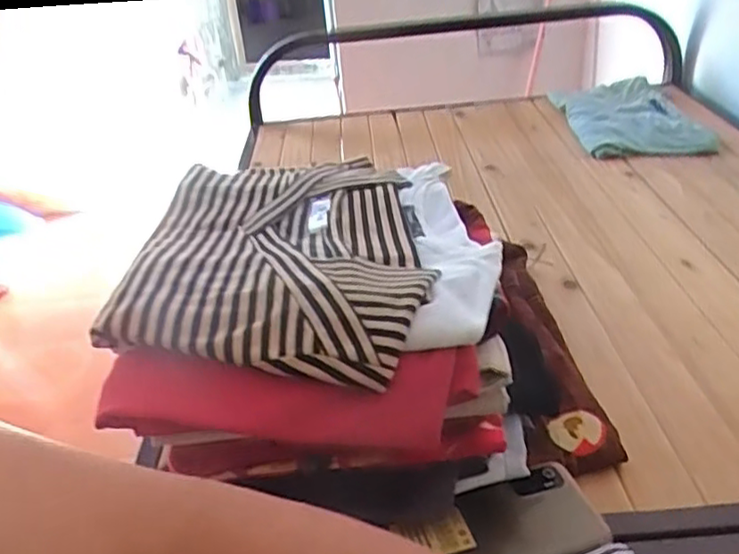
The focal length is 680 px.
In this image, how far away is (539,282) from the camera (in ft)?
2.367

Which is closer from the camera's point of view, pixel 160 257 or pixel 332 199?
pixel 160 257

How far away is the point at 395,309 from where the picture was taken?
397mm

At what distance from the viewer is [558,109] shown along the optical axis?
1.183 metres

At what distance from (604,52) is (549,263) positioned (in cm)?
131.1

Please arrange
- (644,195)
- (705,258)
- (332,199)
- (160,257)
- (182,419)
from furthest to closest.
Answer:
(644,195) > (705,258) > (332,199) > (160,257) > (182,419)

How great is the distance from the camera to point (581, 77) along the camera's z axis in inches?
76.58

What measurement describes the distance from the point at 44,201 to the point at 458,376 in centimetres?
194.1

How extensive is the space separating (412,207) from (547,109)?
0.724m

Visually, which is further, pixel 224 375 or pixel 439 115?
pixel 439 115

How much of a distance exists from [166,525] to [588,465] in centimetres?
35.7

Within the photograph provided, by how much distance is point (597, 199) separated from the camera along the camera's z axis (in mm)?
903

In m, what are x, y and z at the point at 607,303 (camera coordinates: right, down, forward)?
(0.235, 0.026, 0.670)

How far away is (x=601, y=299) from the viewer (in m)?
0.676

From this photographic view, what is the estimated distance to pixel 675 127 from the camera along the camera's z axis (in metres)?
1.041

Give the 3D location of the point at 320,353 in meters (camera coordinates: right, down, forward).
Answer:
(-0.028, 0.043, 0.381)

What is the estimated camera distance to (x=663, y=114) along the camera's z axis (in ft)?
3.603

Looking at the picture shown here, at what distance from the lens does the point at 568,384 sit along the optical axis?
54.8 cm

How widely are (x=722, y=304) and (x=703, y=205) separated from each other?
0.254 m

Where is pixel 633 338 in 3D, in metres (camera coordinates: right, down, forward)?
(0.241, 0.056, 0.621)

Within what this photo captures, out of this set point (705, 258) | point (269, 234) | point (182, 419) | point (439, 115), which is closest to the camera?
point (182, 419)

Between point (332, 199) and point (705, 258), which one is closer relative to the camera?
point (332, 199)

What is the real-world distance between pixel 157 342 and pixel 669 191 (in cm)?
76.0
